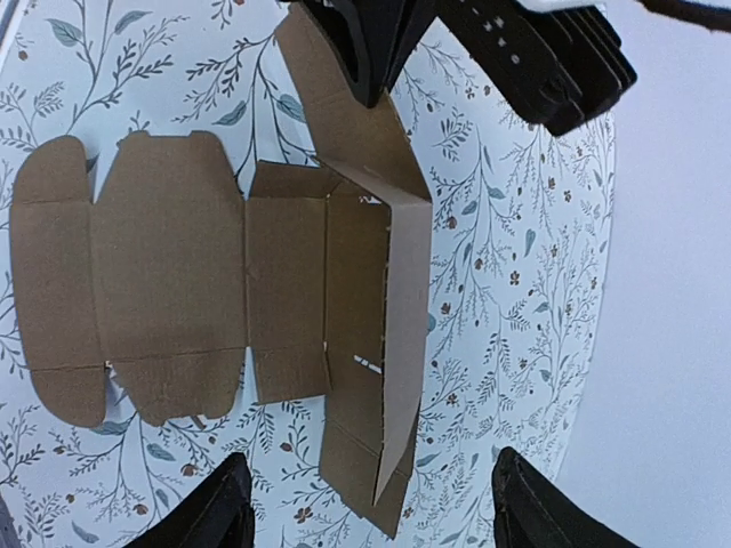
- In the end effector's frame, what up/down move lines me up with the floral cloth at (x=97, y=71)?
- Go 12.6 cm up.
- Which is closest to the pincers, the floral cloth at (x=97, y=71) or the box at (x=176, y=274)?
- The nearer one: the box.
